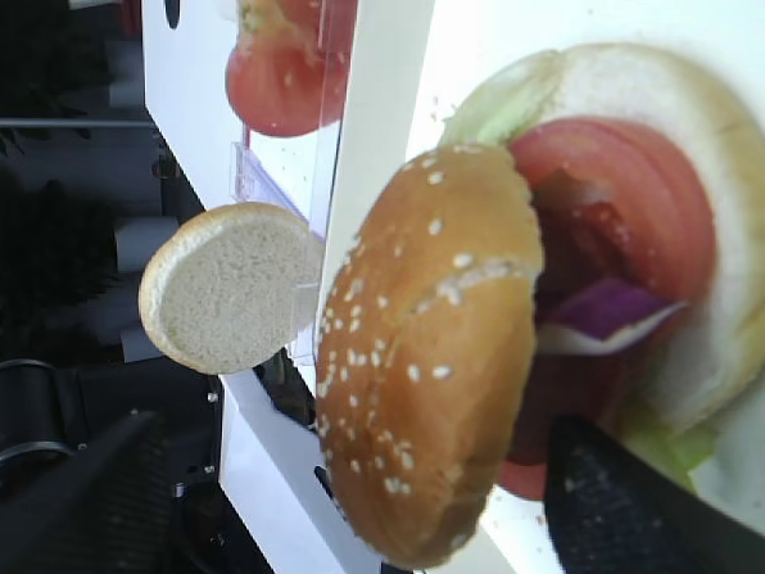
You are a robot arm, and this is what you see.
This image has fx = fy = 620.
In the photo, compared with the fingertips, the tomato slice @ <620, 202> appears higher.
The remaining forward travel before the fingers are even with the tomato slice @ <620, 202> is 20 mm.
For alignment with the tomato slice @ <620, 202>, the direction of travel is right.
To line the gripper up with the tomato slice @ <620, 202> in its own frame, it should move 51 mm right and 45 mm up.
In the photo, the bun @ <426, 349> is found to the right of the gripper.
